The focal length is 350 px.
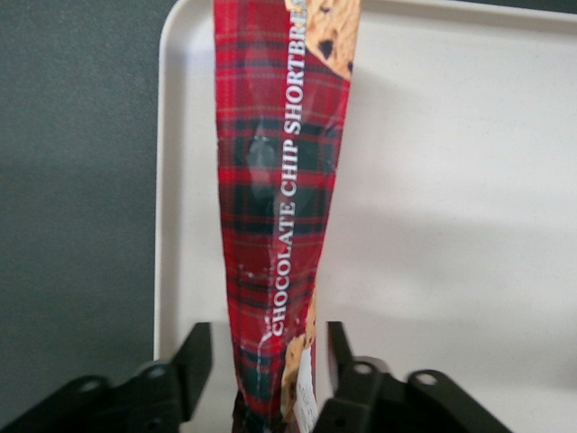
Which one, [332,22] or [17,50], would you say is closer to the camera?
[332,22]

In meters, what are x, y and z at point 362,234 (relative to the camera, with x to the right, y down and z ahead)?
(0.038, 0.007, 0.188)

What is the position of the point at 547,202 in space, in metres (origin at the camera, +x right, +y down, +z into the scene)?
(0.140, -0.010, 0.190)

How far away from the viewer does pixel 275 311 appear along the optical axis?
0.096m

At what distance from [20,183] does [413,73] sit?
0.677ft

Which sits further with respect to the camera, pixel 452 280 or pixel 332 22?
pixel 452 280

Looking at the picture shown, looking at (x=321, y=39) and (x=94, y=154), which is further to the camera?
(x=94, y=154)

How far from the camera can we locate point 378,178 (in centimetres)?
18.3

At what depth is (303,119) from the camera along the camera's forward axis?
90 millimetres

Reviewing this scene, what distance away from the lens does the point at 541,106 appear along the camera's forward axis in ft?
0.592

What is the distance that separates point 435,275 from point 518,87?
10.7 centimetres

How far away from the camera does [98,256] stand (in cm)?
18.6

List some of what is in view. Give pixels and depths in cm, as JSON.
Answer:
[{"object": "box", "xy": [279, 180], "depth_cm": 9.0}]

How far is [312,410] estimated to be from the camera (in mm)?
117

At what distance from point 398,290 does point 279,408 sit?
0.111 meters

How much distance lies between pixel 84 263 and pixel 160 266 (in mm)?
44

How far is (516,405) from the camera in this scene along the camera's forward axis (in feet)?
0.695

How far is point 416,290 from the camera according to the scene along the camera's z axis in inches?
7.68
